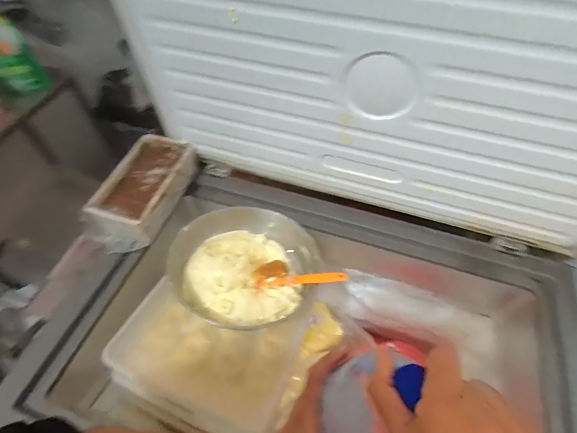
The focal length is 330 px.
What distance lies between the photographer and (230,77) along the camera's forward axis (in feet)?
1.683

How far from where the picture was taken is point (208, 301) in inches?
21.25

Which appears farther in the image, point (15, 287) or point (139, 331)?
point (15, 287)

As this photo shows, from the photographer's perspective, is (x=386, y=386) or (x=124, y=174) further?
(x=124, y=174)

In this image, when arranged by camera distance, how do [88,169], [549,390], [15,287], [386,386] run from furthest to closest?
[88,169]
[15,287]
[549,390]
[386,386]

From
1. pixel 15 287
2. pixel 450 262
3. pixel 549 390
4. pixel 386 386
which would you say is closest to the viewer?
pixel 386 386

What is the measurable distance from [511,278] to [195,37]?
2.112ft

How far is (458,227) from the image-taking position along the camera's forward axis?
617 mm

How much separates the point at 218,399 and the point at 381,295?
0.403 metres

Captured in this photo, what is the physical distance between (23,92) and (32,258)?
61.9 centimetres

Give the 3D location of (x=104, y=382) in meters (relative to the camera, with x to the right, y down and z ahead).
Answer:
(-0.335, 0.302, 0.605)

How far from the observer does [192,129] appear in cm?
63.2

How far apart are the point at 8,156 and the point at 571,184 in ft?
5.405

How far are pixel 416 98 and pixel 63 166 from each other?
1470mm

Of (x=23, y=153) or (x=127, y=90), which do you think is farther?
(x=23, y=153)

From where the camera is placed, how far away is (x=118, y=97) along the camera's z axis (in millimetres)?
1058

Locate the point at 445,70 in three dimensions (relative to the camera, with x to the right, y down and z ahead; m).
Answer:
(0.181, -0.169, 0.384)

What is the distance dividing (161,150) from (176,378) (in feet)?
1.353

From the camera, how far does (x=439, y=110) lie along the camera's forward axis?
0.441 meters

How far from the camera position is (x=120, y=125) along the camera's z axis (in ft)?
4.013

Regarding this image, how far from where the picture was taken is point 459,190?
54.9 centimetres

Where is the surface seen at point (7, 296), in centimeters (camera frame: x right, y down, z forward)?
(-103.1, 29.2, 122.0)

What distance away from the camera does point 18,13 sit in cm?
95.2
